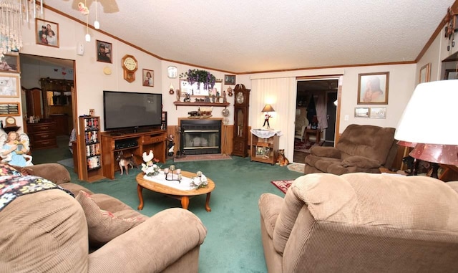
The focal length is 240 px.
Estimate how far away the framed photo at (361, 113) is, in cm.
471.5
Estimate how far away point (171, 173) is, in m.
2.98
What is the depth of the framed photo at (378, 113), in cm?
457.8
